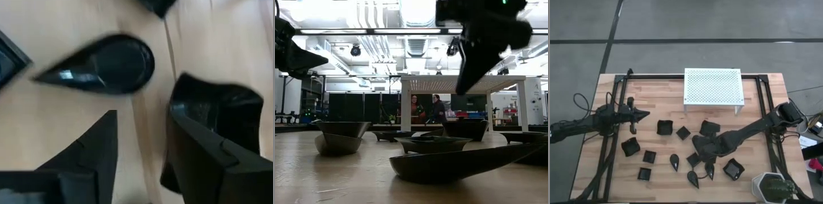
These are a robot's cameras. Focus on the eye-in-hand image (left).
forward gap from fingertips along the tool axis to the square dish @ [216, 115] = 76 millimeters
hand lateral shift for the teardrop dish @ [104, 64] = left: 26 millimeters
the teardrop dish @ [104, 64] forward separation from the jaw tips along the tool axis = 74 millimeters
the square dish @ [216, 115] side relative to gripper (left/right) = right
gripper-frame up/down to the teardrop dish @ [104, 64] = up: 7 millimeters
